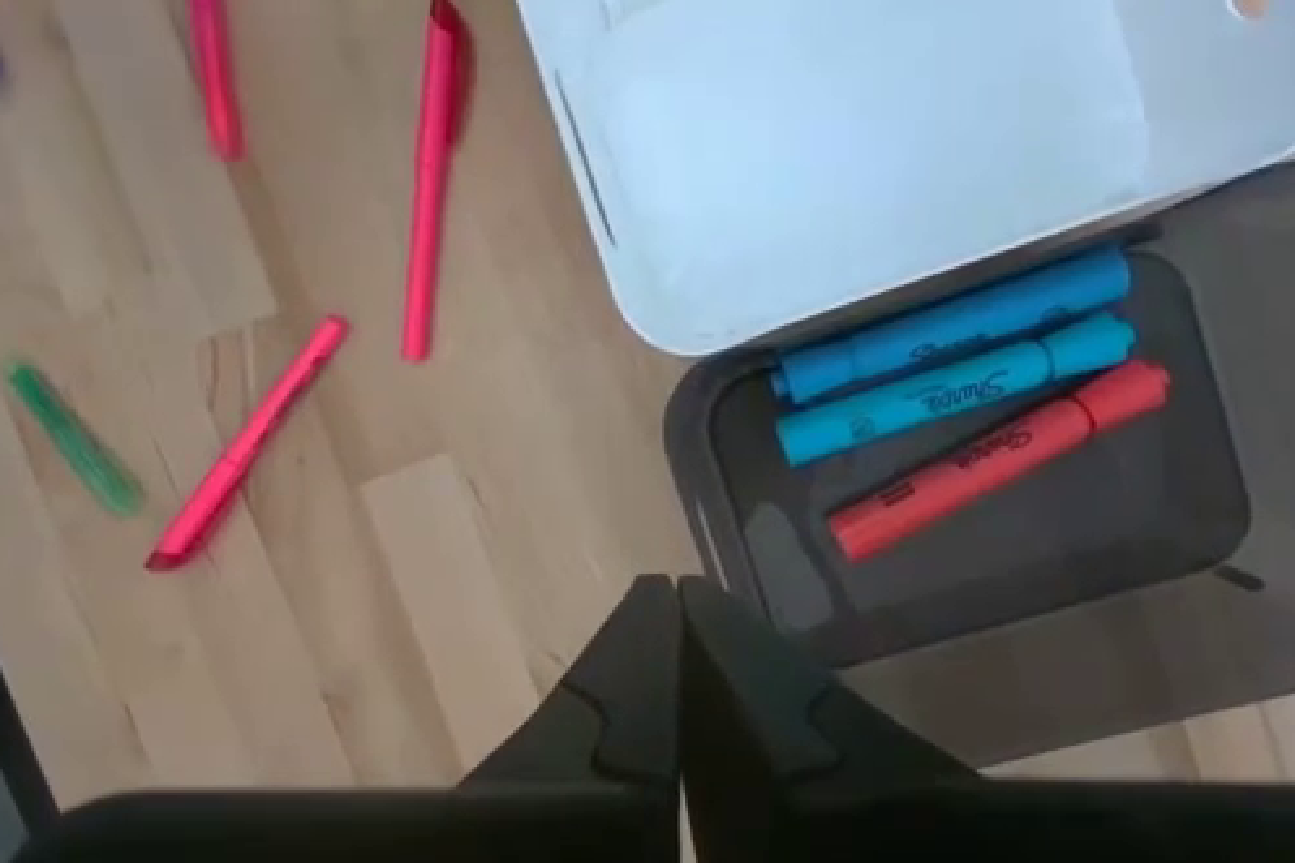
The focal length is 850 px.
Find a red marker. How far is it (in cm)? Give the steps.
Location: (999, 462)
Opposite edges: (836, 544), (1167, 371)
Apparent size = sqrt((1167 - 836)**2 + (544 - 371)**2) = 373 px
Physical size ~ 12.4 cm
Depth = focal length * physical size / apparent size = 850 * 12.4 / 373 = 28.3 cm
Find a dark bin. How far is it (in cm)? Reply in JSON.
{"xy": [1278, 527], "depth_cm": 29.1}
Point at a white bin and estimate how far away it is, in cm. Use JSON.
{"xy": [913, 126], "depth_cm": 30.3}
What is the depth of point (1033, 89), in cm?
29.5
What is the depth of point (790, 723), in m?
0.067
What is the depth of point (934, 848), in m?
0.040
